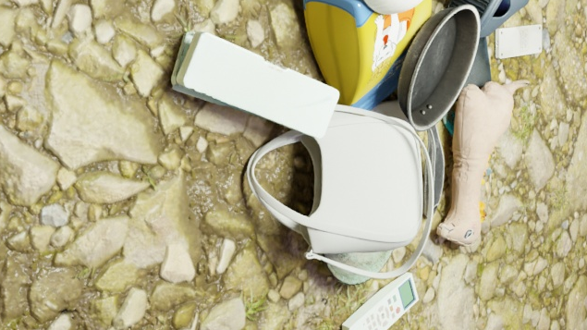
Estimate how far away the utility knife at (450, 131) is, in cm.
137.2
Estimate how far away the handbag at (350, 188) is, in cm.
105.3
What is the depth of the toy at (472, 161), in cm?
134.3
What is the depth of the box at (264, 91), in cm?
98.2
